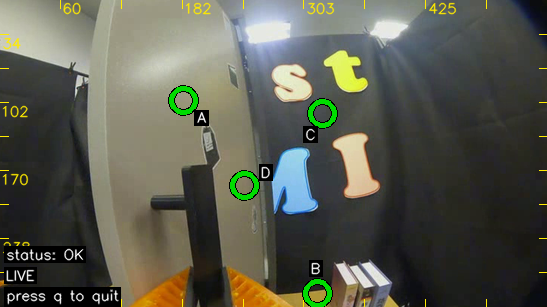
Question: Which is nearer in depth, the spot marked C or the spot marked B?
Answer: The spot marked B is closer to the camera.

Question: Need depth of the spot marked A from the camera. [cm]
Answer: 17.5 centimeters.

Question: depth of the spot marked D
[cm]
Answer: The depth is 28.6 centimeters.

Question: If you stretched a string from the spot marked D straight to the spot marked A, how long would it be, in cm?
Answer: roughly 14.8 centimeters

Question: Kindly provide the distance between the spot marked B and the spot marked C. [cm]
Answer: Straight line: 78.2 centimeters.

